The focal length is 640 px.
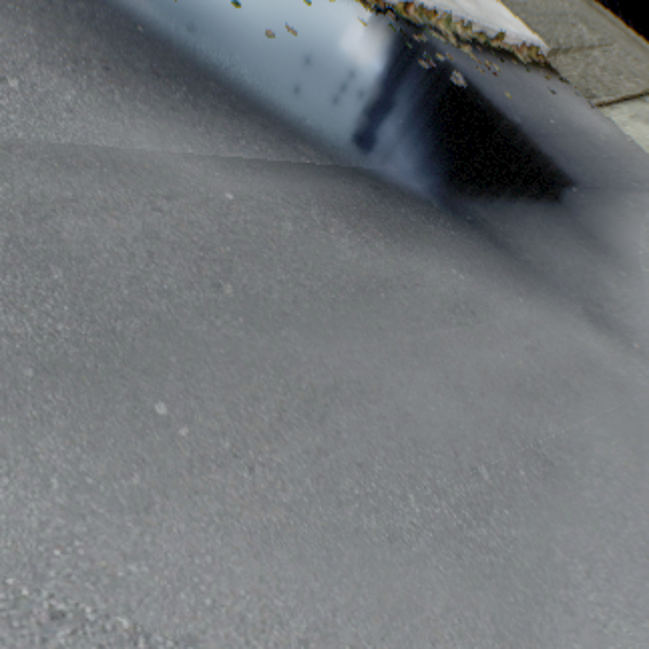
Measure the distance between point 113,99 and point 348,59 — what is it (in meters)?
3.63

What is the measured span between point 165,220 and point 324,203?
1.42m

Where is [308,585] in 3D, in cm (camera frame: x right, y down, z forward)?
(-7, 104, 245)

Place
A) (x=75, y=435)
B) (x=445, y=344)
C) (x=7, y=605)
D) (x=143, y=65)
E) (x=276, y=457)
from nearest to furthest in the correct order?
1. (x=7, y=605)
2. (x=75, y=435)
3. (x=276, y=457)
4. (x=445, y=344)
5. (x=143, y=65)

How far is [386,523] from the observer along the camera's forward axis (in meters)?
2.89

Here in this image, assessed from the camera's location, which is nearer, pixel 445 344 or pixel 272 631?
pixel 272 631

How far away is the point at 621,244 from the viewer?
24.9ft

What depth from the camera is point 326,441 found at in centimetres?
306

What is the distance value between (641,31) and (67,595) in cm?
1945

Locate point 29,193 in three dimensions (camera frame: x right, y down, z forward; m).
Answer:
(-1.49, -0.64, 3.17)

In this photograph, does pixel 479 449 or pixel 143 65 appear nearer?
pixel 479 449

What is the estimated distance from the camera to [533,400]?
14.1ft

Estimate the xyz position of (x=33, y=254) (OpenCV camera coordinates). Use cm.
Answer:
(-135, -32, 291)

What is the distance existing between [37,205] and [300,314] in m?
1.48

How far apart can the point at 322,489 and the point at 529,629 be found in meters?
1.15

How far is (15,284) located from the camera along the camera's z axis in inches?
107

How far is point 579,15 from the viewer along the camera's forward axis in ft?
47.4

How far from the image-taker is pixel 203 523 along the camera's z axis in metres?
2.40

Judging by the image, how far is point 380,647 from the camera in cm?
242

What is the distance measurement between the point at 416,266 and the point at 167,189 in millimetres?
1878

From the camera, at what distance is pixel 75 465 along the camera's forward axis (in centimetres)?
228

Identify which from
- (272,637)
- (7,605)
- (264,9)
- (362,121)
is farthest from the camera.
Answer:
(264,9)
